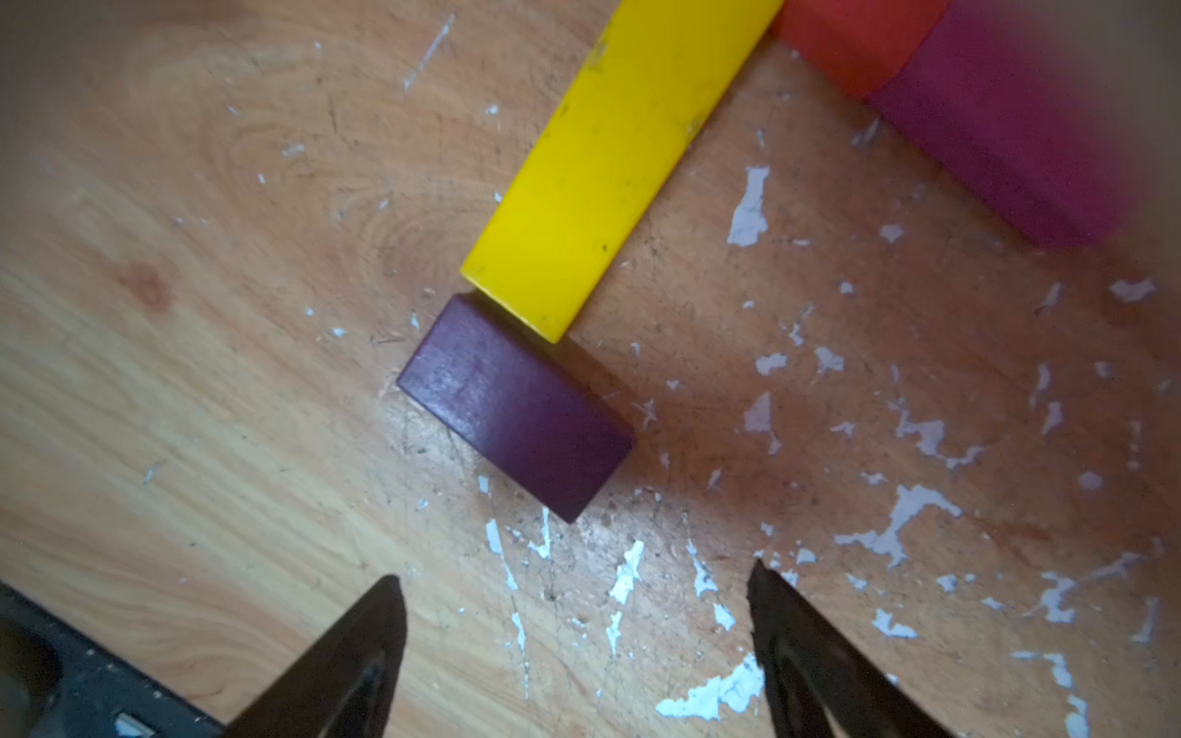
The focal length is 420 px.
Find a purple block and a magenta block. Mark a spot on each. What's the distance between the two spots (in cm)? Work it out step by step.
Purple block: at (516, 408), depth ≈ 11.0 cm
Magenta block: at (1011, 128), depth ≈ 9.3 cm
Offset in the image plane ≈ 12.9 cm
Depth offset = 11.0 - 9.3 = 1.7 cm
Total distance = sqrt(offset in the image plane^2 + depth offset^2) = sqrt(12.9^2 + 1.7^2) = 13.0 cm
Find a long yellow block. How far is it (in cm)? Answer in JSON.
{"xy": [606, 158], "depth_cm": 10.0}
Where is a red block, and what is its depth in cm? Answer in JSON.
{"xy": [850, 39], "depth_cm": 9.3}
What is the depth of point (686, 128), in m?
0.098
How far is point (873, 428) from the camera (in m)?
0.120
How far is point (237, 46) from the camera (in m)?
0.114
